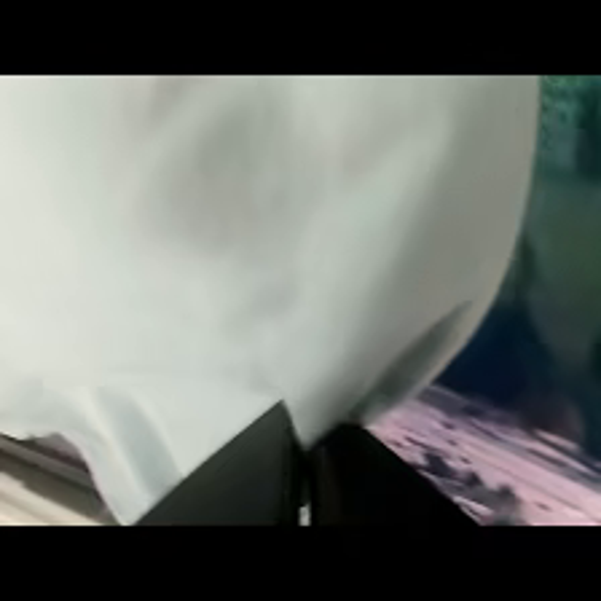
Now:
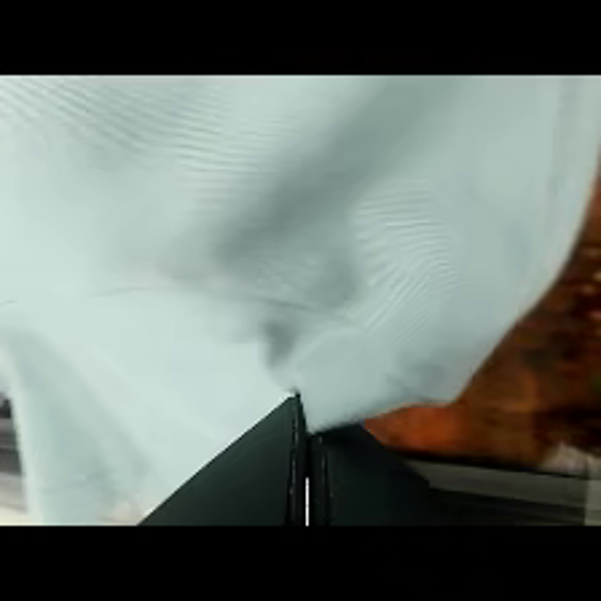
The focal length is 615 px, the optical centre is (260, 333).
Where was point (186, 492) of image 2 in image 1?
on the gripper
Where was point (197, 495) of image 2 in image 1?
on the gripper
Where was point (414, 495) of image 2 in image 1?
on the gripper
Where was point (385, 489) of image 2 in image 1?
on the gripper
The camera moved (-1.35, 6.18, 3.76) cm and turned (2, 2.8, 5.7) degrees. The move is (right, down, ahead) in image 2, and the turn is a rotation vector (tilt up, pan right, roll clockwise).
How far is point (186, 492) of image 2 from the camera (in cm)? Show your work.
In image 1: it moves with the camera, so can't triangulate
Depth by eye ≈ 11.4 cm
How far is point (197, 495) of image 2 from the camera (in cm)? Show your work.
In image 1: it moves with the camera, so can't triangulate
Depth by eye ≈ 11.3 cm
